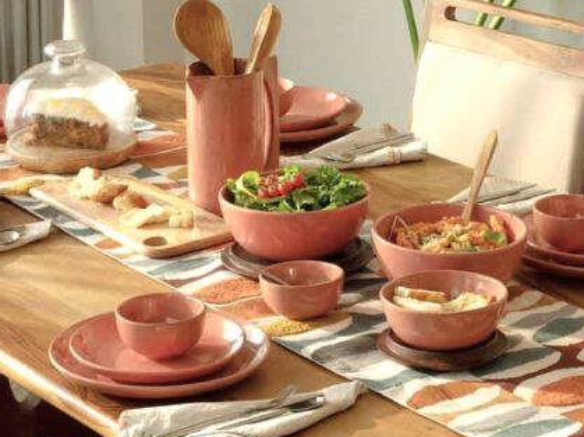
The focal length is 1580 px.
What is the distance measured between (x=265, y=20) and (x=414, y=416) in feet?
2.39

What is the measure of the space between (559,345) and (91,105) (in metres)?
0.98

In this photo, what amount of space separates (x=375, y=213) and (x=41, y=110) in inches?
22.9

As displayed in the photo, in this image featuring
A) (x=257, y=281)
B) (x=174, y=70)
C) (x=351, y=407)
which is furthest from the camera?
(x=174, y=70)

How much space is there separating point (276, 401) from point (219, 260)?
458 millimetres

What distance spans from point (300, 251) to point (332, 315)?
146mm

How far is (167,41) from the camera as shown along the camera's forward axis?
15.4 ft

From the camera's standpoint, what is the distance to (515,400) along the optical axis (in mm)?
1630

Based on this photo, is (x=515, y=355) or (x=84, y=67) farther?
(x=84, y=67)

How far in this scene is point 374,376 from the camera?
169 cm

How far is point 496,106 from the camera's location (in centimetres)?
269

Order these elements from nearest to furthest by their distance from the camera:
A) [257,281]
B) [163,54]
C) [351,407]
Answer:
[351,407]
[257,281]
[163,54]

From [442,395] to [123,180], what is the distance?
2.88 feet

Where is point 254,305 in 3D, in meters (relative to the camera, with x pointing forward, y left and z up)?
(1.88, 0.04, -0.10)

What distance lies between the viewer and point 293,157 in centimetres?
248

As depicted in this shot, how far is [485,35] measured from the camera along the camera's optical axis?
2.76 metres

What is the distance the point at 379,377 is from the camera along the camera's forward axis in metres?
1.68

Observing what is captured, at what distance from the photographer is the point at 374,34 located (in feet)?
13.5

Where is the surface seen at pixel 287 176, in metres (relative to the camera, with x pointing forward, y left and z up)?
(2.02, 0.01, 0.05)

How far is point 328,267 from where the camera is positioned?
187cm

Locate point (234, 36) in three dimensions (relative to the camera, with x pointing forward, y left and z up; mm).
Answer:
(4684, 169, 539)

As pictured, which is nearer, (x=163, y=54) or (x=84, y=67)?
(x=84, y=67)
